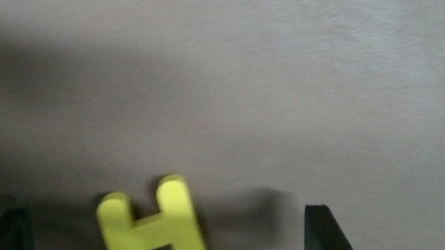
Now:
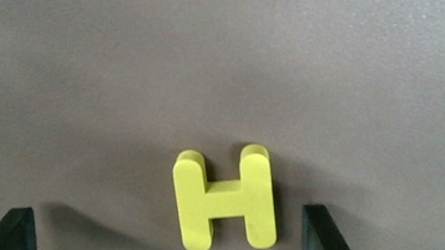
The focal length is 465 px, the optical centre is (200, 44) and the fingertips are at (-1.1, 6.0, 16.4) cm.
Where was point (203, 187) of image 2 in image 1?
[129, 221]
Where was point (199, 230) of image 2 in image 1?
out of view
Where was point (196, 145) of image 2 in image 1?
[116, 186]
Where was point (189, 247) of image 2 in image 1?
out of view
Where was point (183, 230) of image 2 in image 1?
out of view
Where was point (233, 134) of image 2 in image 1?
[149, 170]
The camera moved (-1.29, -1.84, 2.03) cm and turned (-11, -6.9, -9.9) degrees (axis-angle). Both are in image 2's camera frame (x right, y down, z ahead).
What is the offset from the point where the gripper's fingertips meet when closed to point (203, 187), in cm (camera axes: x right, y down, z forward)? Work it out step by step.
Match in image 1: (129, 221)
Lens distortion: small
Corrected for the turn = (129, 221) rotated by (11, 6.9, 9.9) degrees = (167, 114)
Shift in y = 114 − 187 = -73 px
Pixels from centre = 114 − 44 = 70 px
Depth = (focal length × move down − pixels from centre × move ahead) ÷ shift = (465 × (-1.84) − 70 × 2.03) ÷ (-73) = (-855.6 − 142.1) ÷ (-73) = -997.7 ÷ (-73) = 13.7 cm
Right of the camera = (x − centre x) × depth ÷ focal length = (203 − 200) × 13.7 ÷ 465 = 0.1 cm
Down from the camera = (y − centre y) × depth ÷ focal length = (187 − 44) × 13.7 ÷ 465 = 4.2 cm
From the fingertips = (right, down, depth) − fingertips = (0.1, 4.2, 13.7) − (-1.1, 6.0, 16.4) = (1.2, -1.8, -2.7) cm
Between the fingers? no
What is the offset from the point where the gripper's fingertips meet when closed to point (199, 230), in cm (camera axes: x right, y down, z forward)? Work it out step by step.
Match in image 1: out of view, so can't triangulate
Depth ≈ 14.4 cm
Right of the camera = (x − centre x) × depth ÷ focal length = (199 − 200) × 14.4 ÷ 465 = 0.0 cm
Down from the camera = (y − centre y) × depth ÷ focal length = (230 − 44) × 14.4 ÷ 465 = 5.8 cm
From the fingertips = (right, down, depth) − fingertips = (0.0, 5.8, 14.4) − (-1.1, 6.0, 16.4) = (1.1, -0.2, -2.0) cm
Between the fingers? yes
